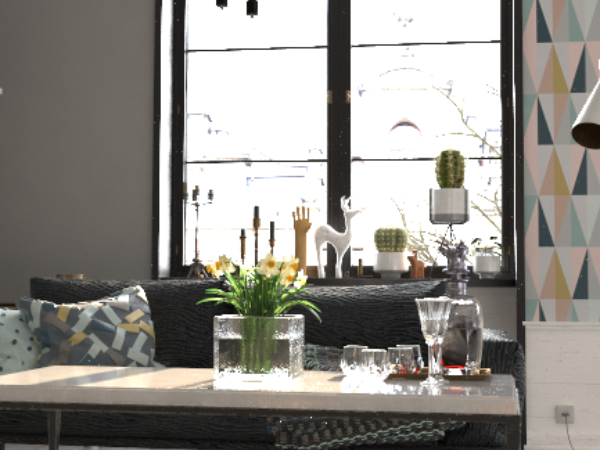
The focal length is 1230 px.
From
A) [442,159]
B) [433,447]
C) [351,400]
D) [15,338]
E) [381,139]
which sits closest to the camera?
[351,400]

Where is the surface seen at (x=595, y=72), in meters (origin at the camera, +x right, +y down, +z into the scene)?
(1.40, -0.73, 5.86)

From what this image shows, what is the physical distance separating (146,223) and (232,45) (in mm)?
32393

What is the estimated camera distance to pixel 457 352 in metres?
3.49

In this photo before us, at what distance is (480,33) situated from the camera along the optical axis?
36.8m

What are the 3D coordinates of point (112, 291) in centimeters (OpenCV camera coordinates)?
(-78, 28, 509)

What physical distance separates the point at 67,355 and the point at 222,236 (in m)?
33.2

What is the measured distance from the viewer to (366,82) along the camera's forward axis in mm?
37287

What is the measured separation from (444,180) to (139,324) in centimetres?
182

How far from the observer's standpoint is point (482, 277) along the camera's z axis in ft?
19.3

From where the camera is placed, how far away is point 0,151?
6.33m

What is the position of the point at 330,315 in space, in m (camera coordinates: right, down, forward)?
(0.12, 0.35, 4.86)

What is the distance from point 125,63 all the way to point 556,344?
255 centimetres

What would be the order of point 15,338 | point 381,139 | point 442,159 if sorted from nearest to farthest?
point 15,338 → point 442,159 → point 381,139

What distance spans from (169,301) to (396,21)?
108 ft

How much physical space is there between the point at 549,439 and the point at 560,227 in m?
0.99

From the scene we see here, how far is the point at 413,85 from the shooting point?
3707 cm

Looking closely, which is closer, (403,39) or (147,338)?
(147,338)

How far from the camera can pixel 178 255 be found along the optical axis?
6.35 m

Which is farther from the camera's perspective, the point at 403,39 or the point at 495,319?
the point at 403,39

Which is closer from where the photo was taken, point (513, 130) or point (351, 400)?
point (351, 400)

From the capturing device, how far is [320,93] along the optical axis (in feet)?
123

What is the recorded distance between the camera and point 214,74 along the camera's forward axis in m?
38.1
